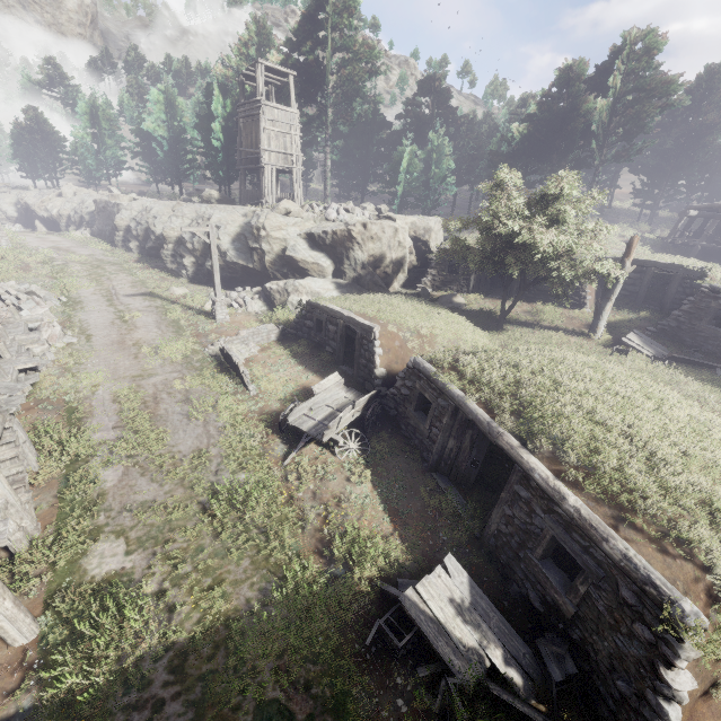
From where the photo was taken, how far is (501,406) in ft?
30.5

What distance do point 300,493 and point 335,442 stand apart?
193 cm

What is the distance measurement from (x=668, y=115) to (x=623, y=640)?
179 feet

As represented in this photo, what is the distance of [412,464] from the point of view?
451 inches

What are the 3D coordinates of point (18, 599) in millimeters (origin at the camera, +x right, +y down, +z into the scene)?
(-6057, 4241, 6411)

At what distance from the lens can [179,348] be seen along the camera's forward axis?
1600 cm

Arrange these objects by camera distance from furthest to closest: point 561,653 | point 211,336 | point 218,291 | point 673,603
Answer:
point 218,291 → point 211,336 → point 561,653 → point 673,603

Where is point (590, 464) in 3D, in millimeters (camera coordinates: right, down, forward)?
(4820, 2170, 7536)

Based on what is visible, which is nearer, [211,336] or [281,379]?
[281,379]

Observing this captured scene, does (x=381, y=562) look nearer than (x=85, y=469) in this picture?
Yes

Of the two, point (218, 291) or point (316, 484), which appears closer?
point (316, 484)

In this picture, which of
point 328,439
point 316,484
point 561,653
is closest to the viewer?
point 561,653

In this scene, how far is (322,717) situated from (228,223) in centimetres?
2446

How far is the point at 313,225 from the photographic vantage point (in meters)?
22.4

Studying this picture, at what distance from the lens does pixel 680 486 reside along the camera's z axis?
22.9 ft

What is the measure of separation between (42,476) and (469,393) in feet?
37.6

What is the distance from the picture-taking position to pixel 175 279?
24.9 m

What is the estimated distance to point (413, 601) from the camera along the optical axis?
7.11 m

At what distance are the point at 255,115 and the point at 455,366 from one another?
80.7ft

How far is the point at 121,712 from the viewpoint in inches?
227

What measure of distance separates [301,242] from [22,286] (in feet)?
49.7

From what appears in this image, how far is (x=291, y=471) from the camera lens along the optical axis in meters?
10.6

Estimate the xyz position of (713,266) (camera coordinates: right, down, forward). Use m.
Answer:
(18.77, -4.97, 19.13)
